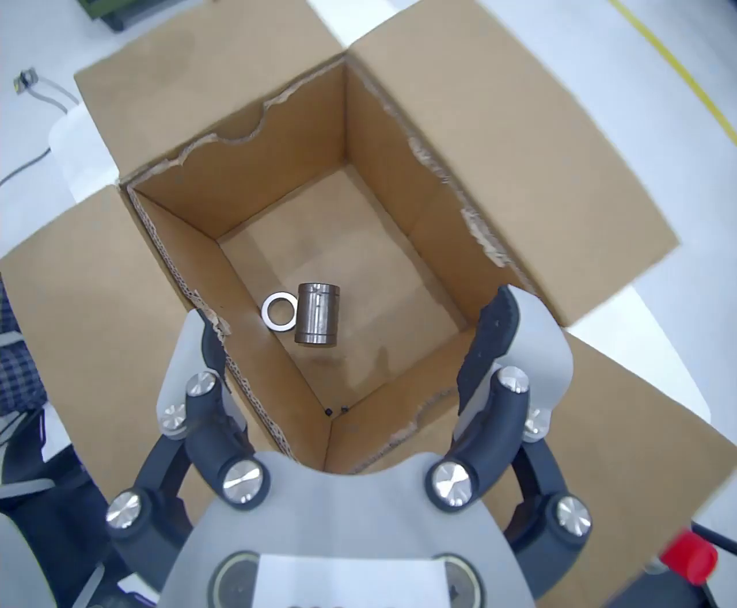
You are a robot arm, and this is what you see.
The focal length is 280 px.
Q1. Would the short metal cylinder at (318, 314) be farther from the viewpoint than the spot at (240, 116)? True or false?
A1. True

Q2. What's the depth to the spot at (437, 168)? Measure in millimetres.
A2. 227 millimetres

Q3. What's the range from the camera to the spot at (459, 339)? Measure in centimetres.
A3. 33.3 centimetres

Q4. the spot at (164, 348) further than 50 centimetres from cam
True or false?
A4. False

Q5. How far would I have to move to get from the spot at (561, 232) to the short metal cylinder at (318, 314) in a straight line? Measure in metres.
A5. 0.238 metres

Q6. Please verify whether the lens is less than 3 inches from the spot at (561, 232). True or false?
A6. False

